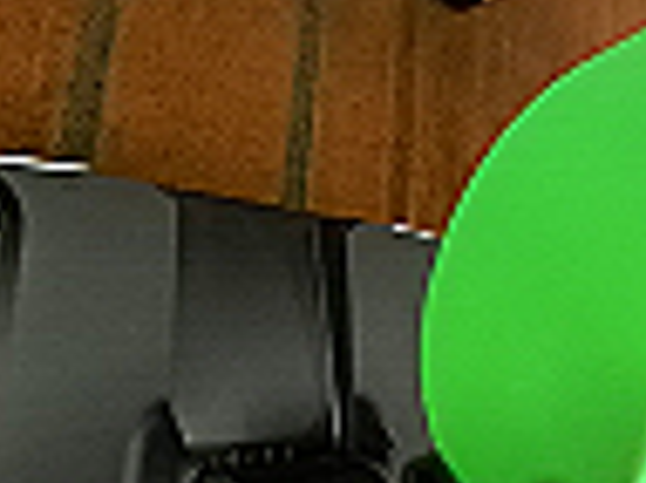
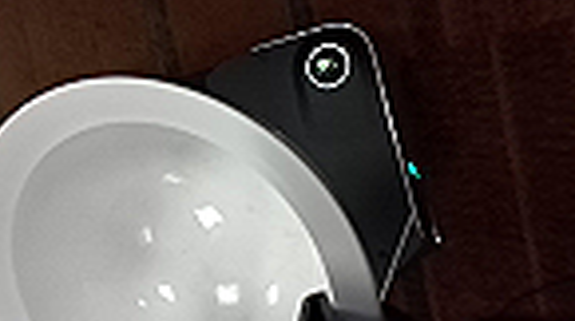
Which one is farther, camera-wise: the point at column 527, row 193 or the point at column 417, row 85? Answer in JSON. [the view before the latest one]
{"result": "point at column 417, row 85"}
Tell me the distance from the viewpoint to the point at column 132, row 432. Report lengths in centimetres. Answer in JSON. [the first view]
{"result_cm": 48.3}
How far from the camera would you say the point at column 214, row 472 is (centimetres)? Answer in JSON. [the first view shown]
{"result_cm": 47.8}
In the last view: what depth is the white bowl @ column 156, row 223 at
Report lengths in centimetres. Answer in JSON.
{"result_cm": 16.6}
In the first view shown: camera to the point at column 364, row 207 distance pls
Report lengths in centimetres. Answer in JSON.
{"result_cm": 103.7}
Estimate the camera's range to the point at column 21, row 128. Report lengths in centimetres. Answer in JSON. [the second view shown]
{"result_cm": 13.9}
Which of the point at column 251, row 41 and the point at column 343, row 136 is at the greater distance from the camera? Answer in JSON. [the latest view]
{"result": "point at column 251, row 41"}
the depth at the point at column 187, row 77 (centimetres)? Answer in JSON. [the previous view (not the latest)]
{"result_cm": 87.9}
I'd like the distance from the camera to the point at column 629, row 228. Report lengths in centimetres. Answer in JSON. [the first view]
{"result_cm": 9.6}
